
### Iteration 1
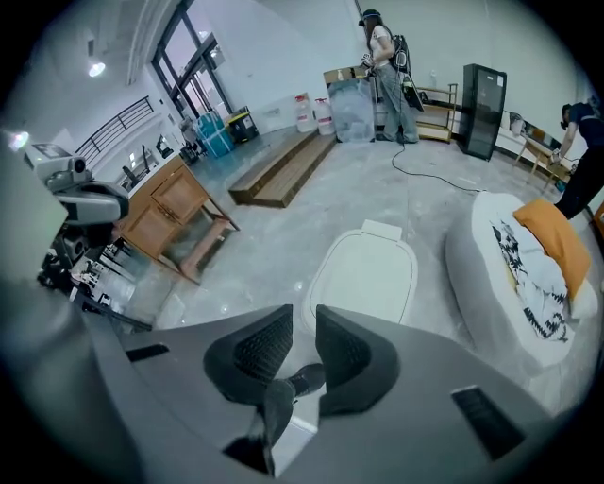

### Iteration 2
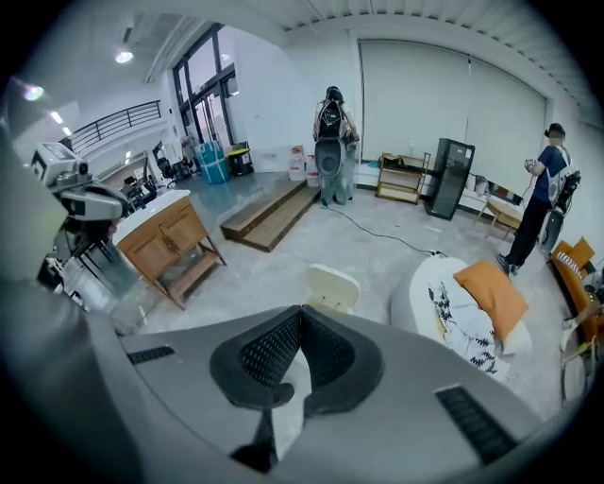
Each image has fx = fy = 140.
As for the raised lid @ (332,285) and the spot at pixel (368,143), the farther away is the spot at pixel (368,143).
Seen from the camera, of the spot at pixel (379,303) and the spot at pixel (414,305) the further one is the spot at pixel (379,303).
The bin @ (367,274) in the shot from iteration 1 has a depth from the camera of 28.7 cm.
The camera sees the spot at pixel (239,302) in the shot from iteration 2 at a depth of 101.0 cm.
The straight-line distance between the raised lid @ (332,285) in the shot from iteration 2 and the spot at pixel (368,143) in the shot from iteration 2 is 256.3 cm.
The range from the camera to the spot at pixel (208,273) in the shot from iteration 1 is 101.8 cm.
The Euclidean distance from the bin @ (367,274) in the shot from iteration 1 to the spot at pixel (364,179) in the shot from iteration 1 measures 107.8 cm.
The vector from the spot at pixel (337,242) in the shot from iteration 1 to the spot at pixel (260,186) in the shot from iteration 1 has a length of 118.1 cm.
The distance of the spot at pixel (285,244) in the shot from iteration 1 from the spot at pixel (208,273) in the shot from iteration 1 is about 69.3 cm.
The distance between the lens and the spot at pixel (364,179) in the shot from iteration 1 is 111.0 cm.
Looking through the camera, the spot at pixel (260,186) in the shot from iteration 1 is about 130.4 cm away.
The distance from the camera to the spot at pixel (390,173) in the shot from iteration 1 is 107.0 cm.
